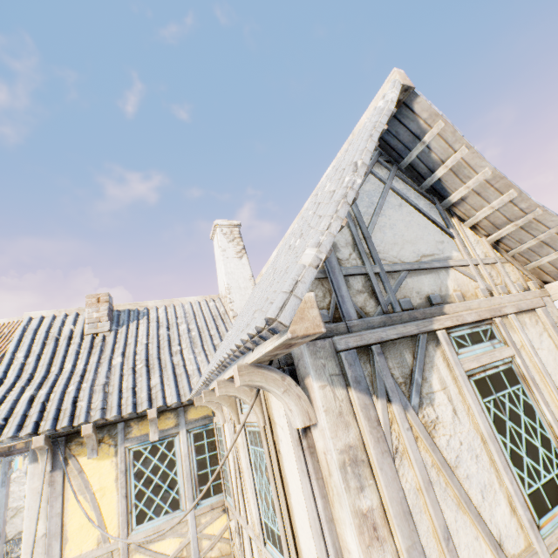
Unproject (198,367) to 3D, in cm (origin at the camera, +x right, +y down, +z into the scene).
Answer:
(-182, 199, 629)

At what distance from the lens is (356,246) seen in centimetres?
318

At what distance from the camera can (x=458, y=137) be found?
3.60 meters

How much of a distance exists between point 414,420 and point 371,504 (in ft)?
2.39

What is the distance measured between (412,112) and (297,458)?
4.26 metres

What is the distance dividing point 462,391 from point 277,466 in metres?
1.91

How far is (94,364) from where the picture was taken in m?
6.00

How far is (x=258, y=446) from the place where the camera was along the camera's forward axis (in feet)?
10.8

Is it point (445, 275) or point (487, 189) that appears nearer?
point (445, 275)

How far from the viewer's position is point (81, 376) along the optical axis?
5.65 meters

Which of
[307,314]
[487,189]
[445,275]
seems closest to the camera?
[307,314]

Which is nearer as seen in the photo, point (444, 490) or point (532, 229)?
point (444, 490)

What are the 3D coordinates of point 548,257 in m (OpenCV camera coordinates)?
(3.84, -0.30, 3.97)

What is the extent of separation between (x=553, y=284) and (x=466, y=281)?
1.64 metres

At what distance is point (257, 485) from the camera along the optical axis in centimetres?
344

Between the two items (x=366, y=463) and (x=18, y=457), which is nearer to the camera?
(x=366, y=463)

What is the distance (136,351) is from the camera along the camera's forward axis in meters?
6.55

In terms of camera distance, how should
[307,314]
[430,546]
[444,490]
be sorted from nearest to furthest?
[307,314]
[430,546]
[444,490]

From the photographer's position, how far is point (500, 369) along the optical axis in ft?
9.84

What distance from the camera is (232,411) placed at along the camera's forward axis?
153 inches

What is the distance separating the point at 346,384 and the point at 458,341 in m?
1.51

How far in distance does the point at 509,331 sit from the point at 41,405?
7.28m

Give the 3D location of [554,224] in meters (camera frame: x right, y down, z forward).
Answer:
(3.63, -0.72, 3.69)
